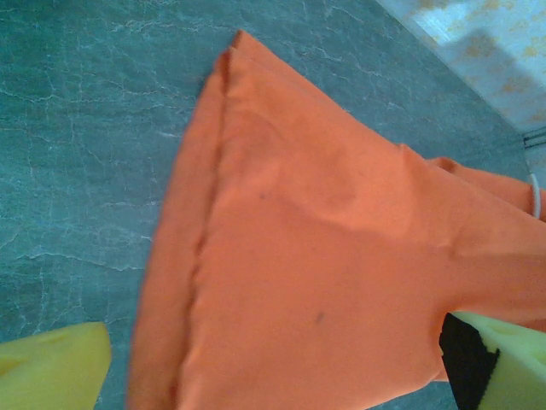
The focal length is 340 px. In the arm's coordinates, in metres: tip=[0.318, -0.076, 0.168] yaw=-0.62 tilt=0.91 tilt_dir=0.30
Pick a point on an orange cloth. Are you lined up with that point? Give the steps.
Orange cloth: at (317, 249)
Where the gripper would land if it went straight down: (126, 305)
Error right in the image ≈ 0.147 m
Error up in the image ≈ 0.041 m
Image right, in the arm's axes = (cos(yaw), sin(yaw)) = (cos(-0.62), sin(-0.62)) = (0.814, -0.581)
Image up, in the arm's axes = (-sin(yaw), cos(yaw)) = (0.581, 0.814)
Move = error right × image right + error up × image up = 0.147 × (0.814, -0.581) + 0.041 × (0.581, 0.814) = (0.143, -0.052) m
New position = tip + move = (0.318, -0.076) + (0.143, -0.052) = (0.461, -0.128) m
Distance to move = √(0.143² + (-0.052)²) = 0.152 m
Lined up (within 0.02 m)? 0.152 ≥ 0.02, so no
